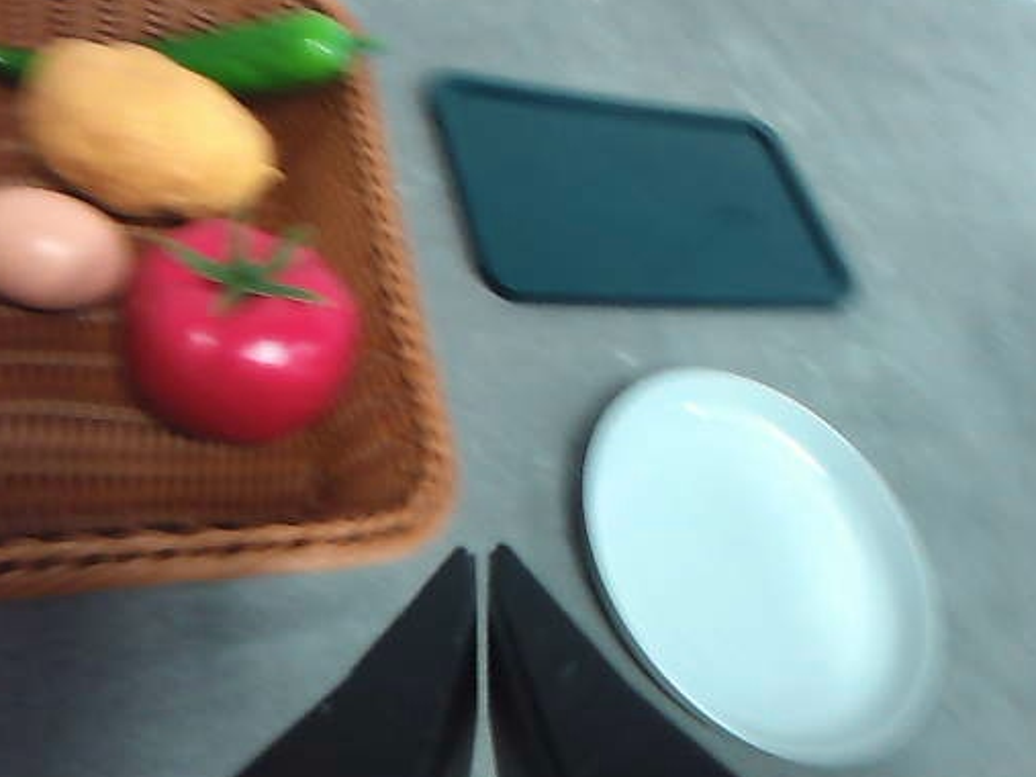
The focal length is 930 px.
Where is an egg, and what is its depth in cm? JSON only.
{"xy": [39, 246], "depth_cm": 33.3}
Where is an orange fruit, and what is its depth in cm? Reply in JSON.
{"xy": [144, 129], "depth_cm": 35.7}
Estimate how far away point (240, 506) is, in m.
0.352
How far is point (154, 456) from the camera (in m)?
0.347
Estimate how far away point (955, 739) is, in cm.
43.6
